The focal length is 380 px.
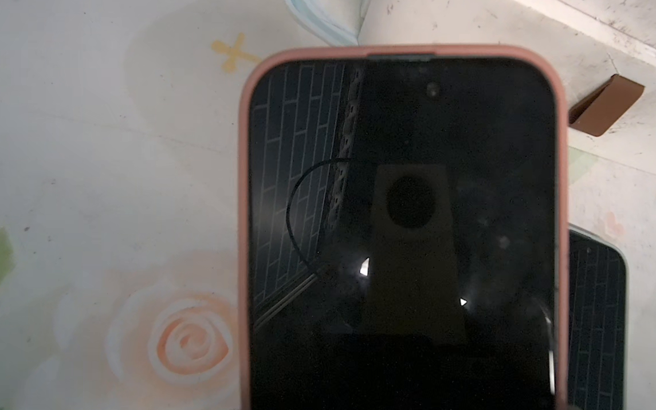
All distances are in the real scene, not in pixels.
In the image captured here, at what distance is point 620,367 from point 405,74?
0.208 meters

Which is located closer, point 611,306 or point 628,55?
point 628,55

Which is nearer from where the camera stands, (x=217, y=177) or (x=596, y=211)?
(x=217, y=177)

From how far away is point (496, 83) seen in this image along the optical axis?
7.7 centimetres

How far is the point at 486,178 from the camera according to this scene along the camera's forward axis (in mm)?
77

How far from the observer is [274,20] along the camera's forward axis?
22.1 cm

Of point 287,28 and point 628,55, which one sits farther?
point 287,28

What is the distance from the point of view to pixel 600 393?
182mm

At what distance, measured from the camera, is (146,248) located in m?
0.180

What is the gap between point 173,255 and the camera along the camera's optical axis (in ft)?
0.594

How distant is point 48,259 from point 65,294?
0.048 feet

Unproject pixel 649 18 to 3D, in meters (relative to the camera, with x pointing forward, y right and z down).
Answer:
(0.147, 0.144, -0.079)

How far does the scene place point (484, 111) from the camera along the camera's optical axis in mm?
78

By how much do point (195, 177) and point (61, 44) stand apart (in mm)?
81

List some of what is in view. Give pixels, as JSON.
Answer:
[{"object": "phone", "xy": [401, 277]}]

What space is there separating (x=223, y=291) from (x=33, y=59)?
0.416ft

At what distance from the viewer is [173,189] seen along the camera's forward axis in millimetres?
188

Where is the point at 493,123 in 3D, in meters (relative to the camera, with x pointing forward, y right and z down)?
(0.077, 0.036, -0.016)
